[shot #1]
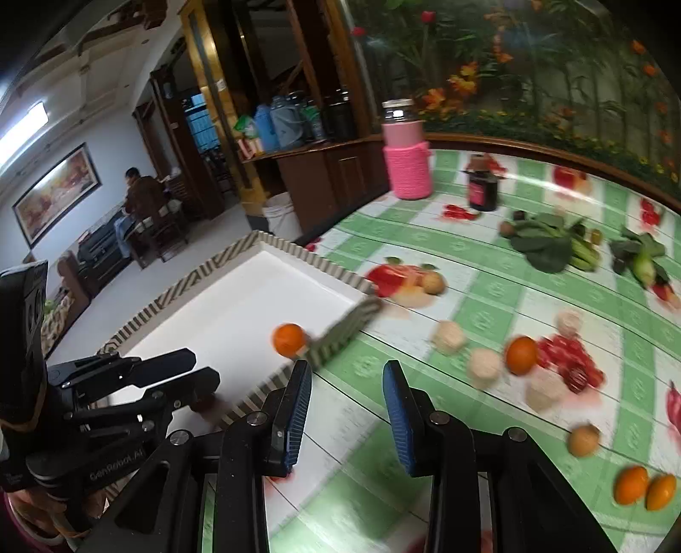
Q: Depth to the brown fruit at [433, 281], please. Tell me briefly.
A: 25.1 centimeters or so.
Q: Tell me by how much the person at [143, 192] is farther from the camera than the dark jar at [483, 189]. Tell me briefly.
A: 182.5 centimeters, approximately.
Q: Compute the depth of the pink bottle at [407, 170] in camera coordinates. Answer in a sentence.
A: I'd estimate 40.0 centimeters.
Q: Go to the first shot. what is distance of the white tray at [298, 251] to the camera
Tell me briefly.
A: Close to 31.0 centimeters.
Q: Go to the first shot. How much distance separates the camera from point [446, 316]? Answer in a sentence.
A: It's about 23.8 centimeters away.
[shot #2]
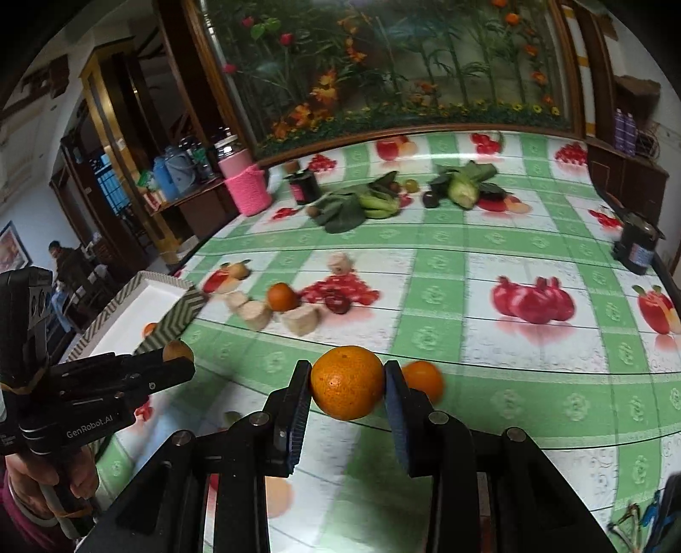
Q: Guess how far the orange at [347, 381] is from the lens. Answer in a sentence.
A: It's roughly 10.4 centimeters from the lens.
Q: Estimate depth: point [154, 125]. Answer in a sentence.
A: Point [154, 125] sits about 137.2 centimeters away.
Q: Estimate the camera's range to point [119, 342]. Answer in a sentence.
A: Point [119, 342] sits about 31.1 centimeters away.
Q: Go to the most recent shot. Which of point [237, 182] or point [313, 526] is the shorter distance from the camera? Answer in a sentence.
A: That would be point [313, 526].
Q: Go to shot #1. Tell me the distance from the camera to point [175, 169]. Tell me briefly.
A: 311.6 centimeters, roughly.
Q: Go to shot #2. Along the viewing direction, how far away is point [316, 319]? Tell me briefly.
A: Somewhere near 23.9 centimeters.
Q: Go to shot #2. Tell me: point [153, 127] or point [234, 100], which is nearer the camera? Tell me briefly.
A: Closer: point [234, 100]
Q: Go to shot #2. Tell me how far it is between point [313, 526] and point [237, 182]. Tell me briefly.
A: 56.5 centimeters
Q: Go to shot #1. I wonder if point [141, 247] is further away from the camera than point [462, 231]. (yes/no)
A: Yes
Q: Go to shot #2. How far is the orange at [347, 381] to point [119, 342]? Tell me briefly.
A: 42.2 centimeters or so.
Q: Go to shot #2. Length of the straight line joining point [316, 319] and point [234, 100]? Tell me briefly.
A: approx 154.1 centimeters
